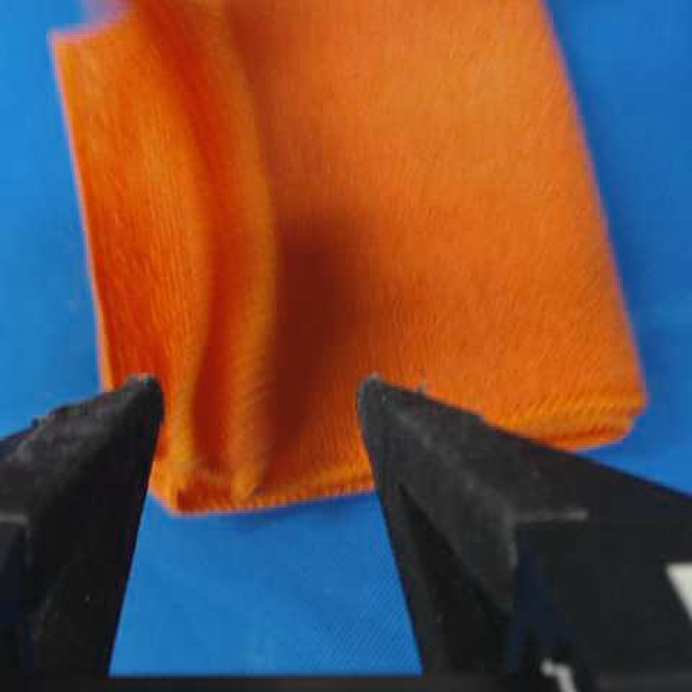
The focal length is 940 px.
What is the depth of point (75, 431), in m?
0.115
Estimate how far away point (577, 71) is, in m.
0.273
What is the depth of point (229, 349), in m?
0.254
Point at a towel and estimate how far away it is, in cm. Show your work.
Location: (342, 191)
Edge pixels: (93, 272), (594, 185)
Span in pixels = √((594 - 93)² + (272 - 185)²) = 508 px
Physical span ≈ 14.2 cm
Distance = focal length × physical span / span in pixels = 940 × 14.2 / 508 = 26.3 cm
